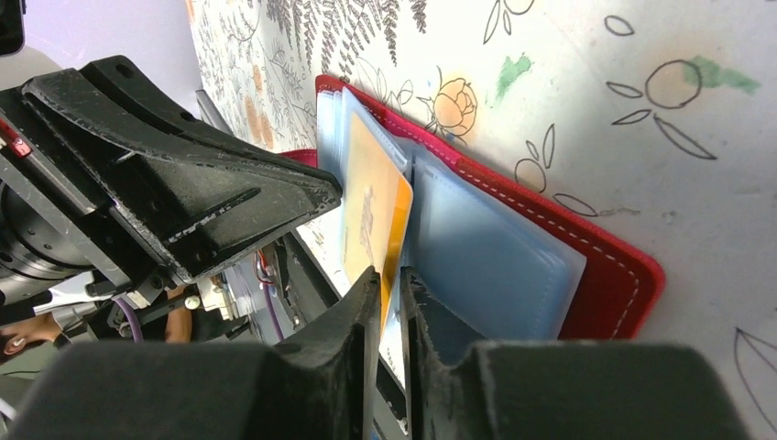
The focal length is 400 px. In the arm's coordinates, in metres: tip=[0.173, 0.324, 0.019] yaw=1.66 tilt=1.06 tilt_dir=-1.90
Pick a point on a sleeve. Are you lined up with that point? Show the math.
Sleeve: at (486, 243)
Spot straight below the gripper: (390, 273)
Error right in the picture ≈ 0.041 m
Error up in the picture ≈ 0.033 m
Picture right, in the arm's axes = (cos(yaw), sin(yaw)) = (cos(1.66), sin(1.66)) = (-0.089, 0.996)
Picture up, in the arm's axes = (-sin(yaw), cos(yaw)) = (-0.996, -0.089)
Move = error right × picture right + error up × picture up = 0.041 × (-0.089, 0.996) + 0.033 × (-0.996, -0.089) = (-0.037, 0.038) m
Target = tip + move = (0.173, 0.324) + (-0.037, 0.038) = (0.136, 0.362) m
Distance to move = √((-0.037)² + 0.038²) = 0.053 m
Lined up (within 0.02 m)? 0.053 ≥ 0.02, so no
